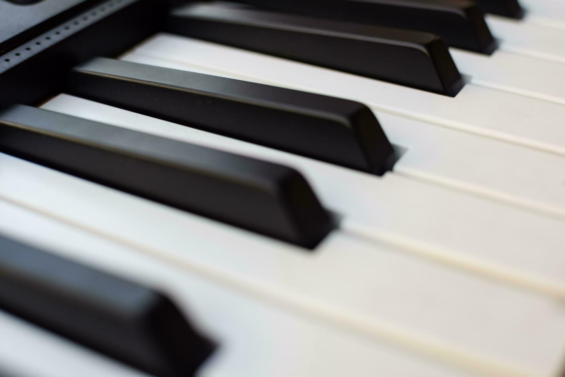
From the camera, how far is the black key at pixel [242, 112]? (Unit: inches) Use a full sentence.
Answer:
The distance between the lens and the black key at pixel [242, 112] is 8 inches.
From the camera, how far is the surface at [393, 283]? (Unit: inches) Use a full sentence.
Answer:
The distance between the lens and the surface at [393, 283] is 7 inches.
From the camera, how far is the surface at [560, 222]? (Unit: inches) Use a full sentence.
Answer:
The distance between the lens and the surface at [560, 222] is 7 inches.
